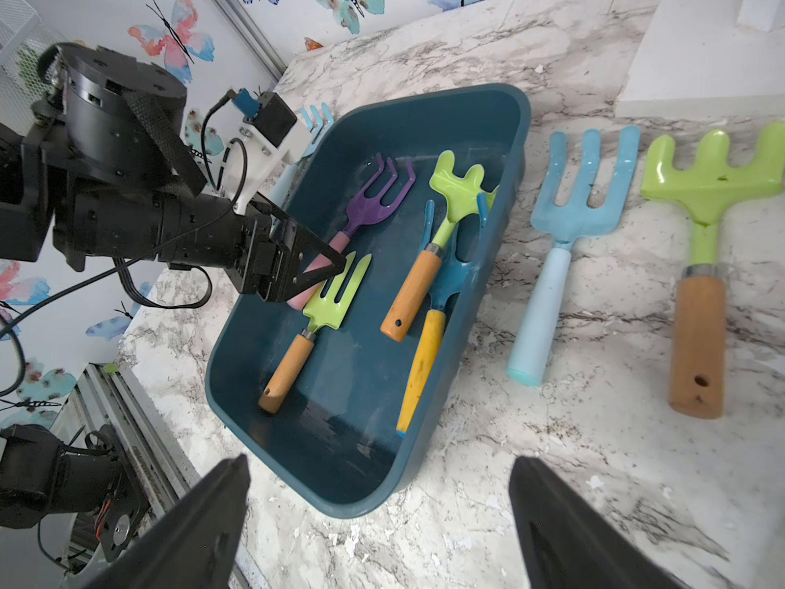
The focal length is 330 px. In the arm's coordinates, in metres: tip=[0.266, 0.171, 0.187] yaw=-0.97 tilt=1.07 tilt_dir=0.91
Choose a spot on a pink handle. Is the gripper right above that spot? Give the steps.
Pink handle: at (375, 198)
Going straight down, the gripper lands at: (497, 493)
Error right in the image ≈ -0.086 m
Error up in the image ≈ 0.283 m
Image right, in the arm's axes = (cos(yaw), sin(yaw)) = (cos(-0.97), sin(-0.97)) = (0.565, -0.825)
Image up, in the arm's axes = (-sin(yaw), cos(yaw)) = (0.825, 0.565)
Move = error right × image right + error up × image up = -0.086 × (0.565, -0.825) + 0.283 × (0.825, 0.565) = (0.185, 0.231) m
Goal = tip + move = (0.266, 0.171) + (0.185, 0.231) = (0.451, 0.402) m
Distance to move = √(0.185² + 0.231²) = 0.296 m
Lined up (within 0.02 m)? 0.296 ≥ 0.02, so no
